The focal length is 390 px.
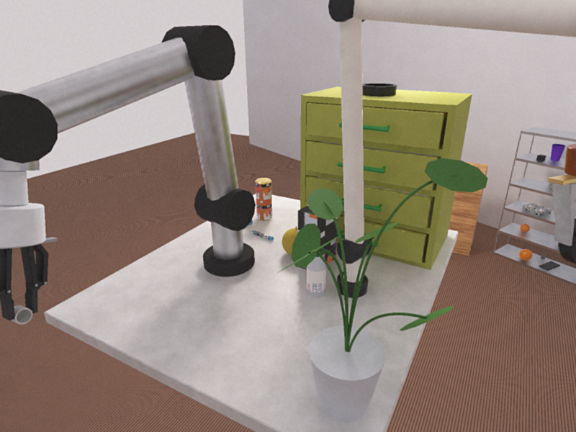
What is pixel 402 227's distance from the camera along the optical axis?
101.2 centimetres

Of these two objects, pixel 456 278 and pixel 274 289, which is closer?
pixel 274 289

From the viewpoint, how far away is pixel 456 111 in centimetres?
86.2

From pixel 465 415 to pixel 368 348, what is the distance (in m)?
1.409

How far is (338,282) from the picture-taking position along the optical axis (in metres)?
0.912

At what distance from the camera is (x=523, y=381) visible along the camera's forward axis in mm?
1853

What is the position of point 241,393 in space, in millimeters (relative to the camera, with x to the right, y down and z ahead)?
(-78, 298, 662)

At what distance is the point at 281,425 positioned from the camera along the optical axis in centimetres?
60.7

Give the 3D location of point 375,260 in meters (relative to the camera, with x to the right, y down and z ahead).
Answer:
(0.235, 0.119, 1.061)

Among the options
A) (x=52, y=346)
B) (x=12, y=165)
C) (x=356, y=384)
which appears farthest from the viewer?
(x=52, y=346)

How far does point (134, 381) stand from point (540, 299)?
93.17 inches

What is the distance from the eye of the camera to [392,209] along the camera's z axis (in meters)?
0.997

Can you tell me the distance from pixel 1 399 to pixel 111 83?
1.819 m

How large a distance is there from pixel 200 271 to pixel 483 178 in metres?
0.713

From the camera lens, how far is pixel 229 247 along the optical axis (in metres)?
0.985

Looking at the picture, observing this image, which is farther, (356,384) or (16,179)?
(16,179)

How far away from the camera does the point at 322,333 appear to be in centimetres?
64.1
